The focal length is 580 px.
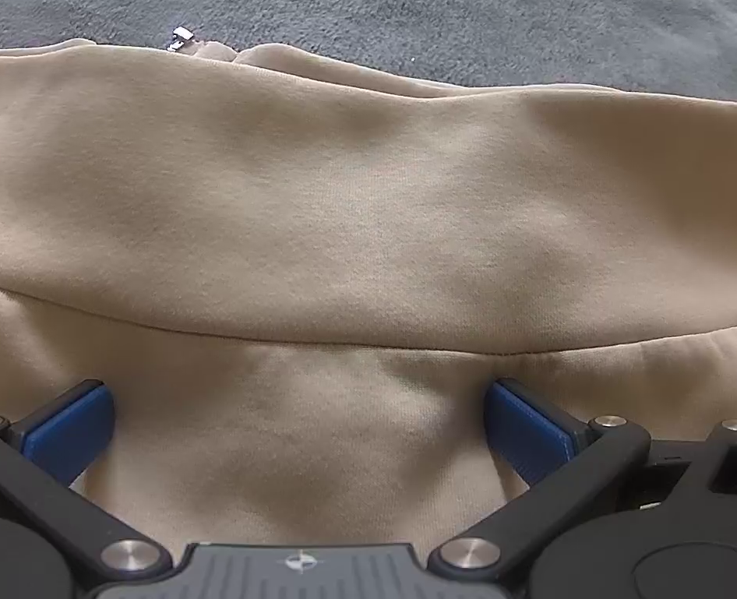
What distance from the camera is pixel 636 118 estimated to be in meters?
0.171

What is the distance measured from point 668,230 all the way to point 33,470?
0.179 m

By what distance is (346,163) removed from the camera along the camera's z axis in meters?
0.166

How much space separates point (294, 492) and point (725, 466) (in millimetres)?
92

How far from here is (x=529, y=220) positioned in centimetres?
15.8

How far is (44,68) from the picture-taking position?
0.162 metres

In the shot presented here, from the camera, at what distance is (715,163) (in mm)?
173

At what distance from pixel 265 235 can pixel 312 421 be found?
5.1 cm

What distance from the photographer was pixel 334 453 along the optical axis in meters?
0.132

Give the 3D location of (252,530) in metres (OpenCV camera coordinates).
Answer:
(-0.026, 0.054, 0.126)

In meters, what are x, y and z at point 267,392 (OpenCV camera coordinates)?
(-0.024, 0.022, 0.136)

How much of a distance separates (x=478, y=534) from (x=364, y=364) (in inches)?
3.01

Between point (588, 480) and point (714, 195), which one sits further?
point (714, 195)

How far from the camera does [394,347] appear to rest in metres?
0.143

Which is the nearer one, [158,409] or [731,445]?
[731,445]

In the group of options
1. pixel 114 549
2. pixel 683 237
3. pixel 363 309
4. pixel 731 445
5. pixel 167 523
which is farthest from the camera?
pixel 683 237

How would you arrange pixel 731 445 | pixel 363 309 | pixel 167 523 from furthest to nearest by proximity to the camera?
pixel 363 309 → pixel 167 523 → pixel 731 445

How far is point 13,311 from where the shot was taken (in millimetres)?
130

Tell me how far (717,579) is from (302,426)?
9.9 cm

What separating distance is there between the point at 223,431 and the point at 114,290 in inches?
1.78

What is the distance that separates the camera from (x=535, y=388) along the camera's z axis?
0.479 ft

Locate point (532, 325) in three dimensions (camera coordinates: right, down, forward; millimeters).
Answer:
(43, 7, 147)

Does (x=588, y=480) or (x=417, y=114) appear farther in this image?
(x=417, y=114)
